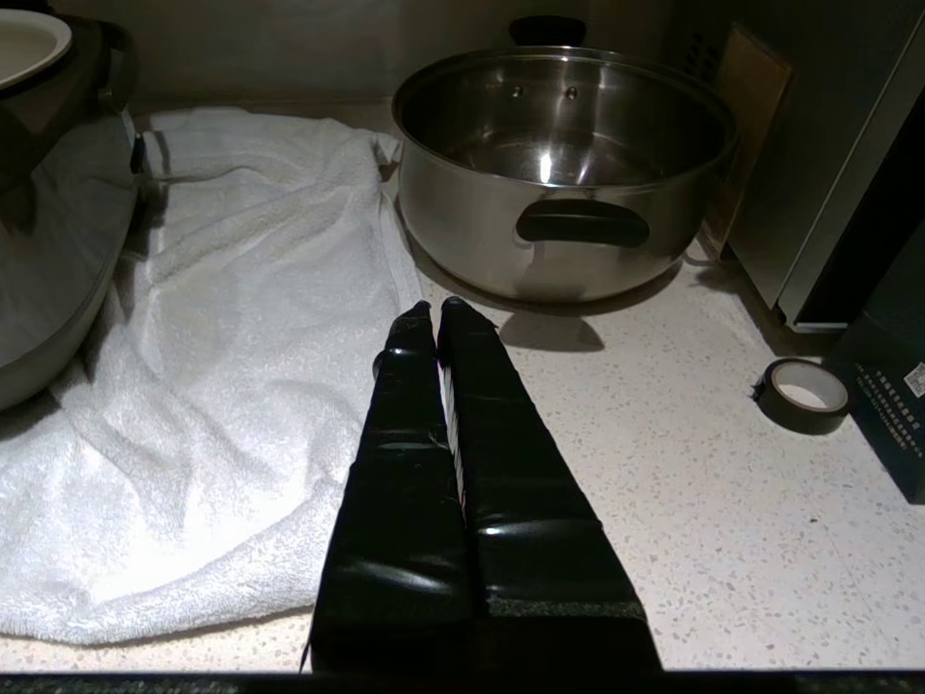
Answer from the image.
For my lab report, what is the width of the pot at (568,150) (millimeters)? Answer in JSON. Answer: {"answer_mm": 218}
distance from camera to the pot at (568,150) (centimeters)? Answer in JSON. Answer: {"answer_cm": 56.5}
